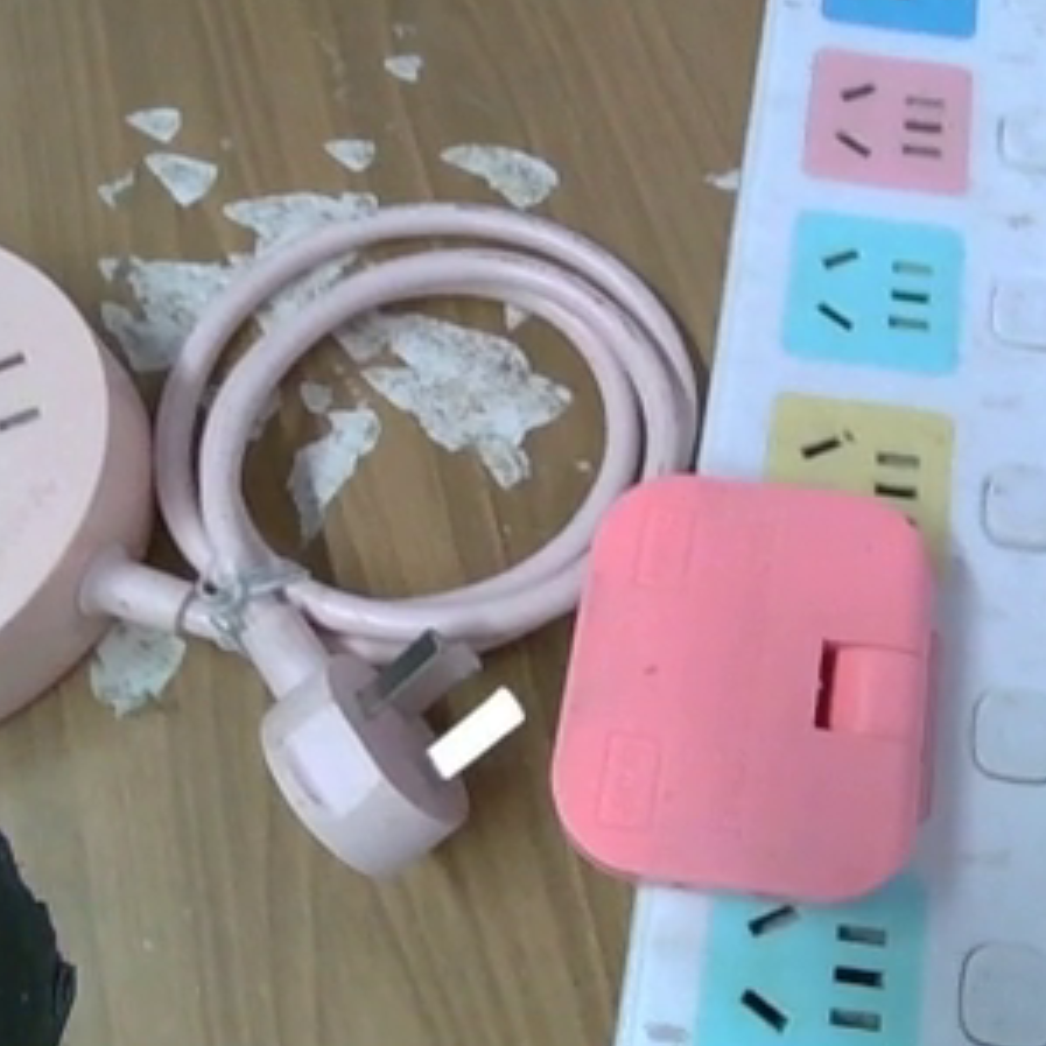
1. Would a sleeve tailored to the pink socket block at (x=890, y=120) be too loose on the pink folding adapter?
No
2. Scanning this photo from top to bottom, which of the pink folding adapter or the pink socket block at (x=890, y=120) do you reach last?
The pink folding adapter
3. Is this statement true or false: the pink folding adapter is larger than the pink socket block at (x=890, y=120) in real life?
True
